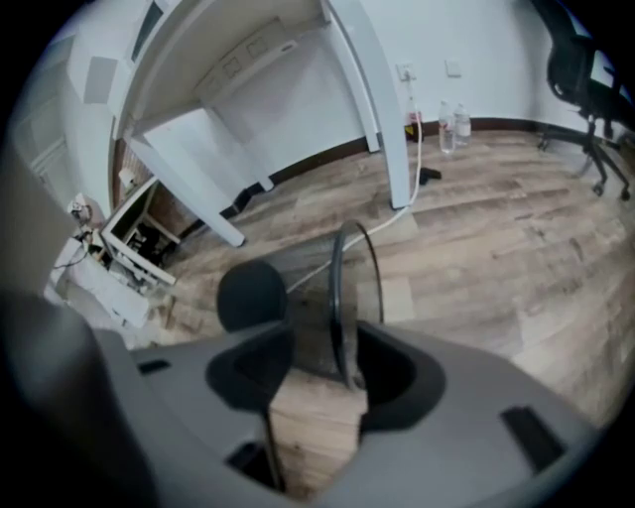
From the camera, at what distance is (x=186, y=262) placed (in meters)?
1.04

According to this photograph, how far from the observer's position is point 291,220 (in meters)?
0.62

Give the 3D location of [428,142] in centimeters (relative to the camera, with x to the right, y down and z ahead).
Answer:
(54.7, -55.2, 56.0)

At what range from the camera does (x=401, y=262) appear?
0.32 m

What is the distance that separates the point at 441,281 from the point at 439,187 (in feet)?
1.08

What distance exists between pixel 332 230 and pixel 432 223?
28.9 cm

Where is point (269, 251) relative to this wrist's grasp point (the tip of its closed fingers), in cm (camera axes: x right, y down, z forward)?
(-19.6, -4.7, 45.4)

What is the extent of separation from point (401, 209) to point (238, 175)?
1.09 m

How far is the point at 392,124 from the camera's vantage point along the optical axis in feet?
0.76

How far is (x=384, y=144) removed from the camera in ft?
0.88

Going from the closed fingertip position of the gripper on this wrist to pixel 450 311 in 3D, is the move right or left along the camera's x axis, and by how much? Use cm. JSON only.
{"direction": "right", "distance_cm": 24.7}

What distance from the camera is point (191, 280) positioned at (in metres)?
0.77

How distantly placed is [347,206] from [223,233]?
567 mm

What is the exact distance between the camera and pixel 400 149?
270 mm

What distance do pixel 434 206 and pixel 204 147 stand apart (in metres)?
1.32

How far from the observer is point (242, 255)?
0.64 metres

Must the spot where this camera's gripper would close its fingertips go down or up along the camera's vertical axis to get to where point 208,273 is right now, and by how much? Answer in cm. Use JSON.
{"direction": "down", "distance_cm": 7.8}

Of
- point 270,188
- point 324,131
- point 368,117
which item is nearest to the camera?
point 368,117

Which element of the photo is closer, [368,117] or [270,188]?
[368,117]

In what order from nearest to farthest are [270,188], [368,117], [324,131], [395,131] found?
[395,131], [368,117], [324,131], [270,188]

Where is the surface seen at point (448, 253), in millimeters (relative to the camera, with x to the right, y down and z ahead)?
(284, 8, 270)

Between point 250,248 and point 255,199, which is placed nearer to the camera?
point 250,248

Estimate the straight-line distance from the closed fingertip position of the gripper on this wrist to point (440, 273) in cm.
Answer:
29.7

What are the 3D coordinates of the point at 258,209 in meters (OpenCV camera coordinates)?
(-0.390, -0.249, 0.861)

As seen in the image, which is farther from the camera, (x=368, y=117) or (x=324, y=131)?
(x=324, y=131)

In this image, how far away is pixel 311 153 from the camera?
0.79m

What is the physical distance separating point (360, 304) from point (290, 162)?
906 mm
